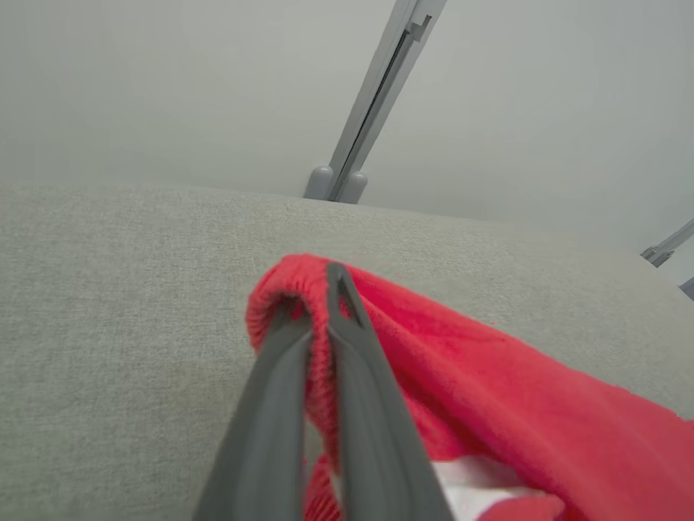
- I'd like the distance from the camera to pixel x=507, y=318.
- approximately 11.6 inches
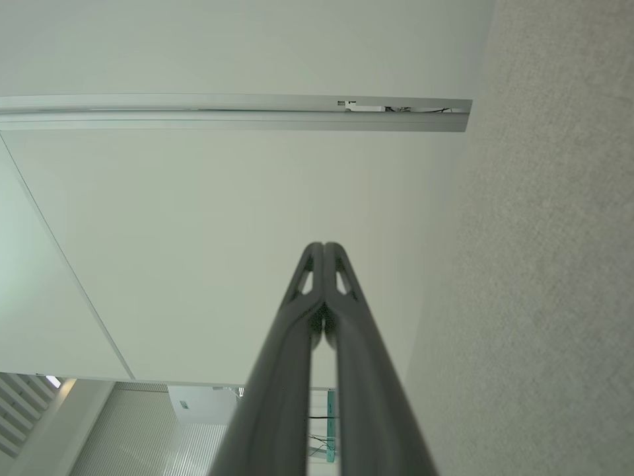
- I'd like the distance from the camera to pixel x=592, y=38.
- approximately 6.2 inches
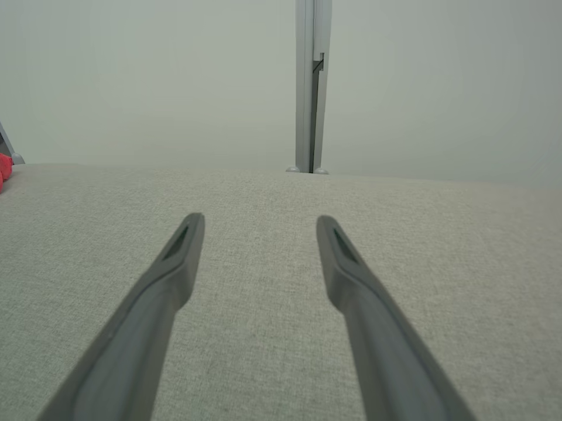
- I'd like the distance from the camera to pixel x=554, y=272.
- approximately 9.6 inches
